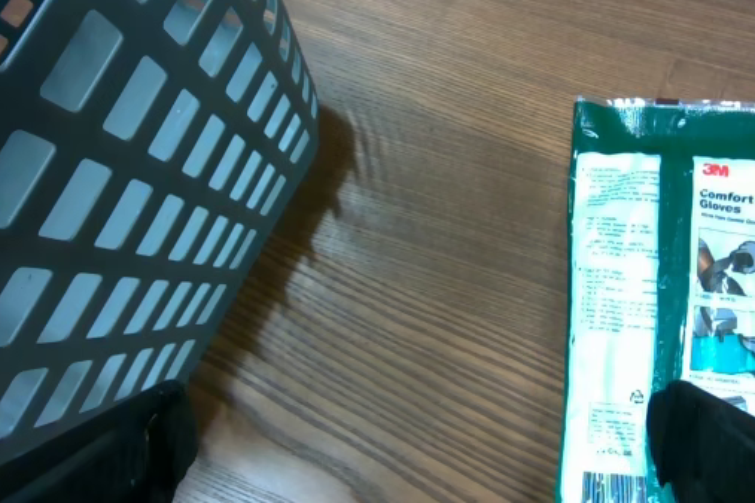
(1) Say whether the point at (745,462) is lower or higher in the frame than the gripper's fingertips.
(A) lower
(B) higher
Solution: (A)
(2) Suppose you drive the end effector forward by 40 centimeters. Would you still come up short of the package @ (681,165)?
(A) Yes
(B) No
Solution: (B)
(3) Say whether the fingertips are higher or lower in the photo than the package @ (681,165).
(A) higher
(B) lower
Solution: (B)
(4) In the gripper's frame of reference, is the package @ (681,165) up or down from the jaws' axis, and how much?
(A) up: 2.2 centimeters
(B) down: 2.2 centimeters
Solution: (B)
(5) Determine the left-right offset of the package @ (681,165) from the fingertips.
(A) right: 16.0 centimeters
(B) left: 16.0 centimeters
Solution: (A)
